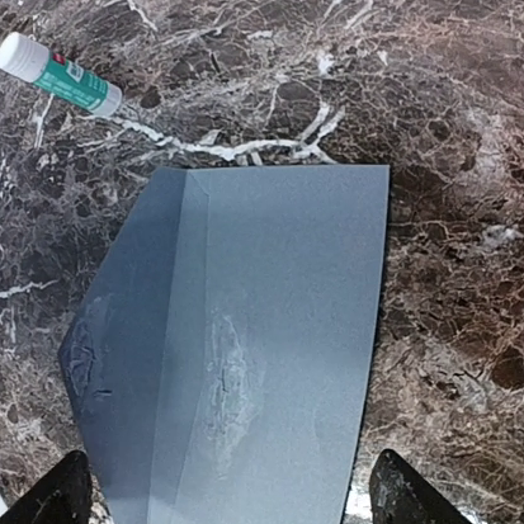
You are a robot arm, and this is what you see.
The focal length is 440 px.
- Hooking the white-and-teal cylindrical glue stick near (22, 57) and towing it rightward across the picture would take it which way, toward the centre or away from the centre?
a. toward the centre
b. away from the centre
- a. toward the centre
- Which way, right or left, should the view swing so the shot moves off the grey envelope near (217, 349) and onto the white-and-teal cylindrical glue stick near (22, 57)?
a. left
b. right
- a. left
